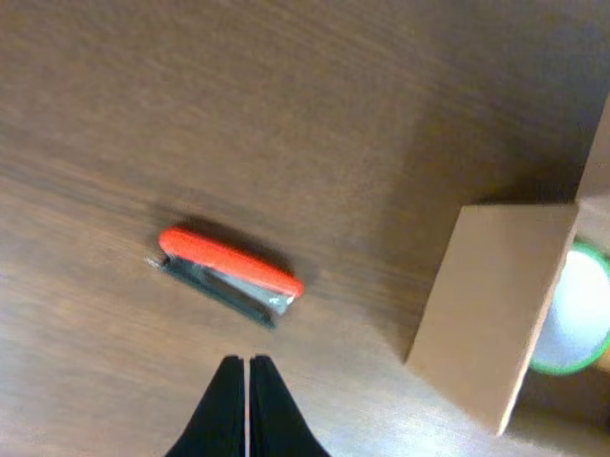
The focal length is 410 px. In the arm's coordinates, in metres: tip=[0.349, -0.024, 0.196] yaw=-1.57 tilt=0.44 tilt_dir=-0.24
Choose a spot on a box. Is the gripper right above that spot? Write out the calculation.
Box: pixel (512, 239)
Spot straight below the gripper: (220, 271)
Error right in the image ≈ 0.181 m
Error up in the image ≈ 0.026 m
Image right, in the arm's axes = (cos(yaw), sin(yaw)) = (cos(-1.57), sin(-1.57)) = (0.001, -1.000)
Image up, in the arm's axes = (-sin(yaw), cos(yaw)) = (1.000, 0.001)
Move = error right × image right + error up × image up = 0.181 × (0.001, -1.000) + 0.026 × (1.000, 0.001) = (0.026, -0.181) m
New position = tip + move = (0.349, -0.024) + (0.026, -0.181) = (0.375, -0.205) m
Distance to move = √(0.026² + (-0.181)²) = 0.183 m
Lined up (within 0.02 m)? 0.183 ≥ 0.02, so no
